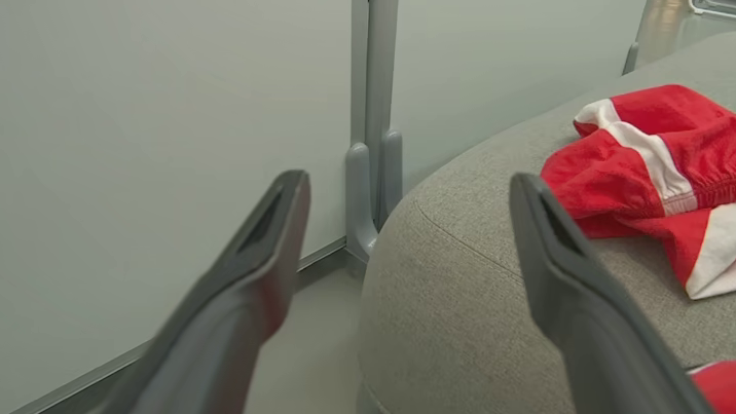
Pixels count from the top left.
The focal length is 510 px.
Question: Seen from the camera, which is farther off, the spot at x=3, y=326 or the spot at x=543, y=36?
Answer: the spot at x=543, y=36

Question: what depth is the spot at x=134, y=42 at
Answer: roughly 452 mm

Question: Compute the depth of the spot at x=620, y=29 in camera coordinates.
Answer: roughly 1175 mm

